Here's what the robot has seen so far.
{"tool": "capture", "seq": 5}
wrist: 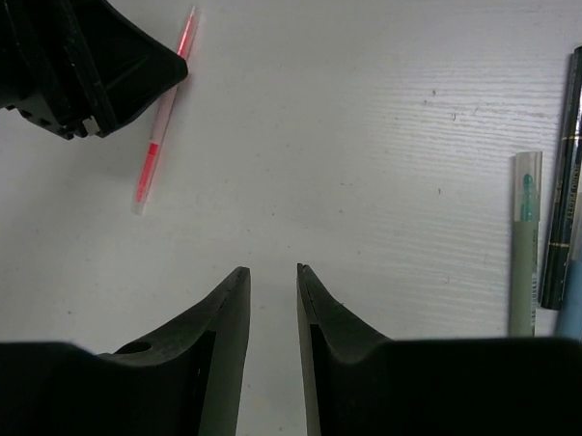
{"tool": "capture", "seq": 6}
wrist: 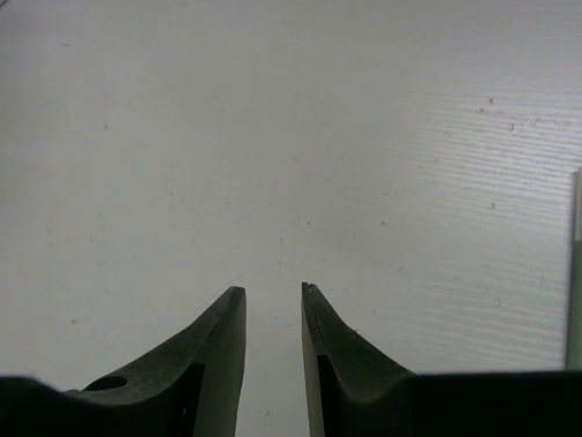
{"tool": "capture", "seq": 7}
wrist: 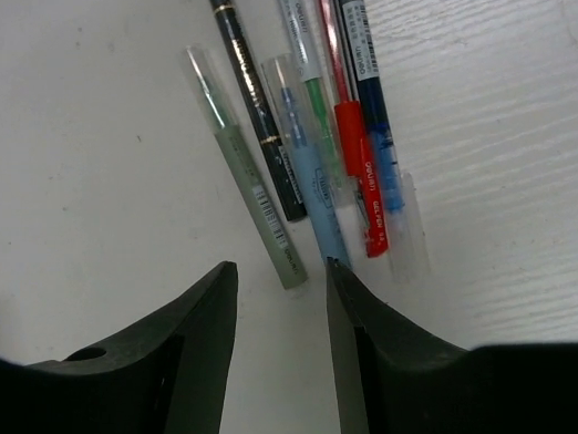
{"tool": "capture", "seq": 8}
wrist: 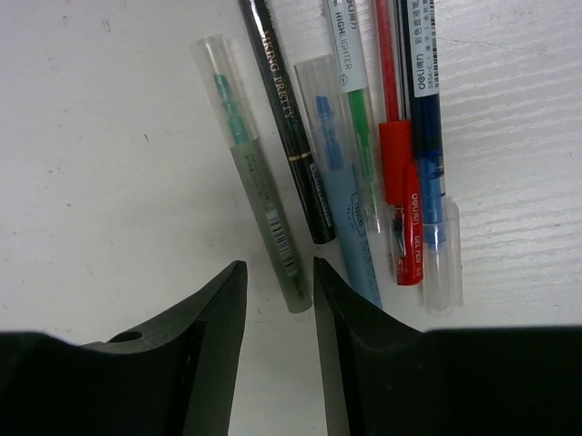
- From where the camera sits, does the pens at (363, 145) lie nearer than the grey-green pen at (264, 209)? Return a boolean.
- True
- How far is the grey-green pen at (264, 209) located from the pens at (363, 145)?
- 0.047 m.
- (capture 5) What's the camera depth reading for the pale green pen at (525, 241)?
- 0.208 m.
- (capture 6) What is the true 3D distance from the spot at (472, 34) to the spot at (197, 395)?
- 0.259 m.
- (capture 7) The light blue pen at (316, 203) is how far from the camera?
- 0.184 m.
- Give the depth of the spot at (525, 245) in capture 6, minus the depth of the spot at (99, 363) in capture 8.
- 0.199 m.
